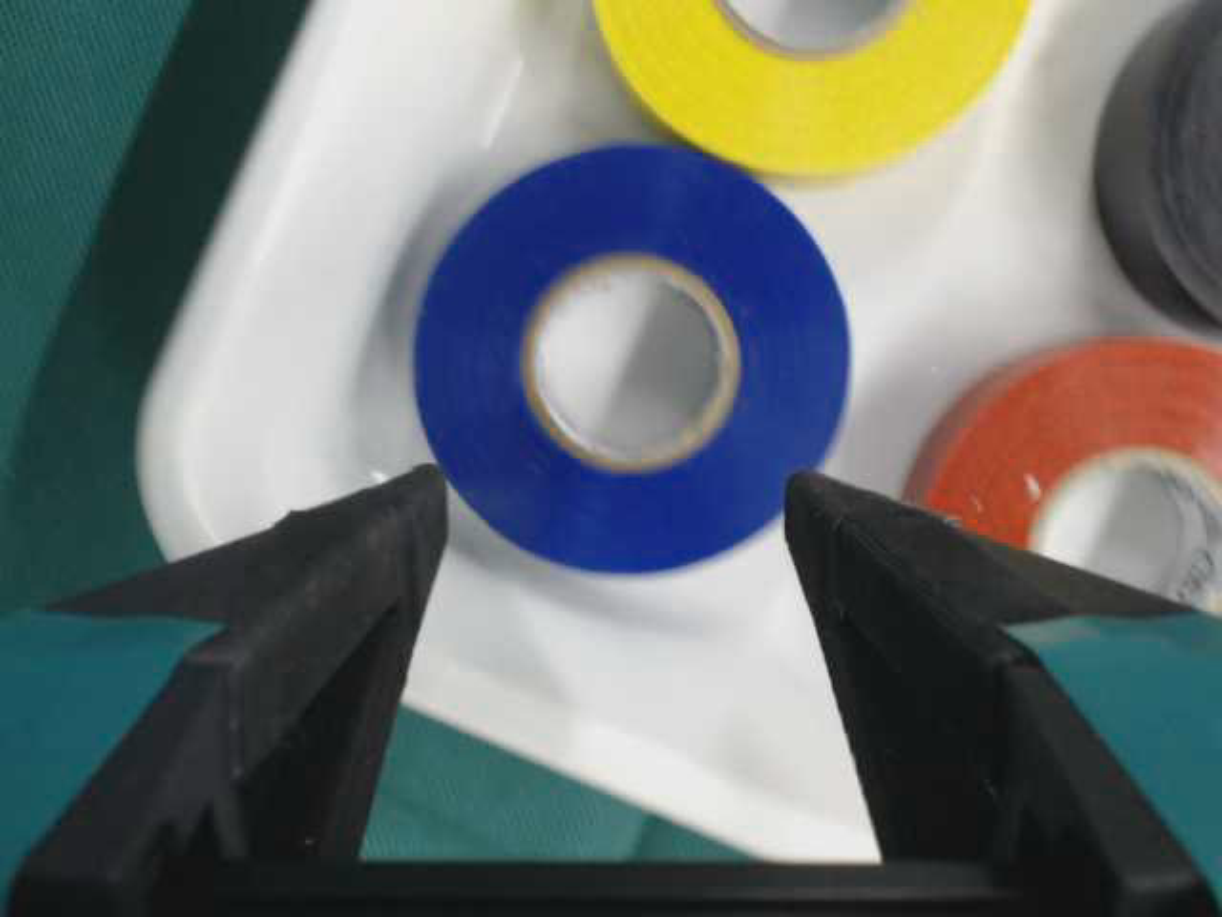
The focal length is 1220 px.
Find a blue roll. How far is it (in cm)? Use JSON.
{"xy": [680, 209], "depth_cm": 20.7}
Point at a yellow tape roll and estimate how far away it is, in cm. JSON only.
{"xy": [770, 109], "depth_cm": 20.2}
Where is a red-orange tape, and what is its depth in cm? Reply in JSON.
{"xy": [1066, 405], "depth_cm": 20.3}
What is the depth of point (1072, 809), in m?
0.086
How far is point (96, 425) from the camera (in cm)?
23.3
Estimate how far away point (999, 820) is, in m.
0.095
